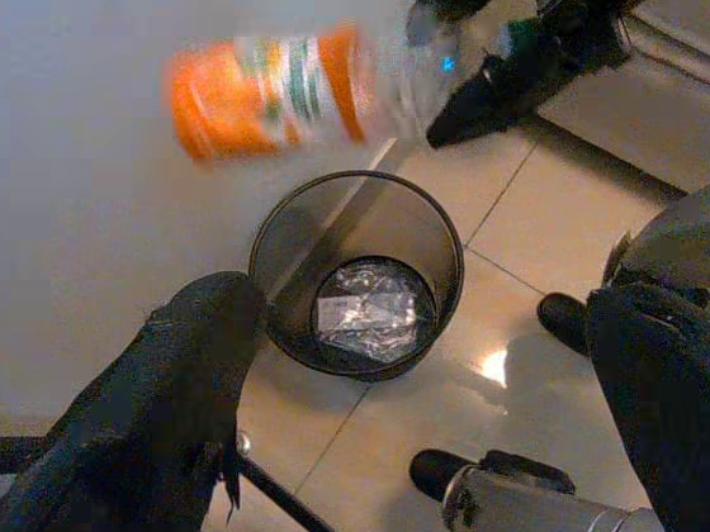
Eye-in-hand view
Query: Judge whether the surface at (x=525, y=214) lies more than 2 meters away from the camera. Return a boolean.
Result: False
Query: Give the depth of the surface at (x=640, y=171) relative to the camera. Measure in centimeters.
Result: Depth: 82.5 centimeters.
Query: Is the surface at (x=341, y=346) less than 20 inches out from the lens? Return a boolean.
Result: False
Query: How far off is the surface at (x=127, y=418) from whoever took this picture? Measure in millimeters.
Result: 62 millimeters.
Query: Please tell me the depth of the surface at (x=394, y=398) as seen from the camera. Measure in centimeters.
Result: Looks like 76.6 centimeters.
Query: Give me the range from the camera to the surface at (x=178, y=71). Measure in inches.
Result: It's roughly 9.6 inches from the lens.
